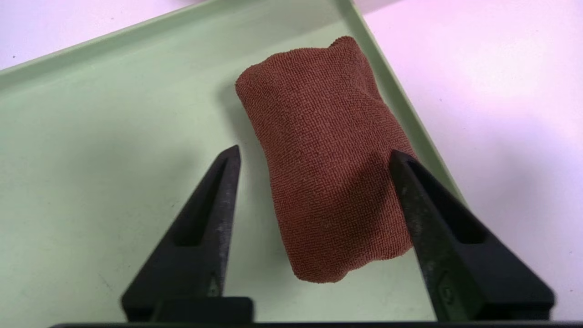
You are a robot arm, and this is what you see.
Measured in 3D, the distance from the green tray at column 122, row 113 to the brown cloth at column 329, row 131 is 14.4 centimetres.
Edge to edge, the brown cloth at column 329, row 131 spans 7.4 centimetres.
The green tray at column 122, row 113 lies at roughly 19.4 centimetres from the camera.
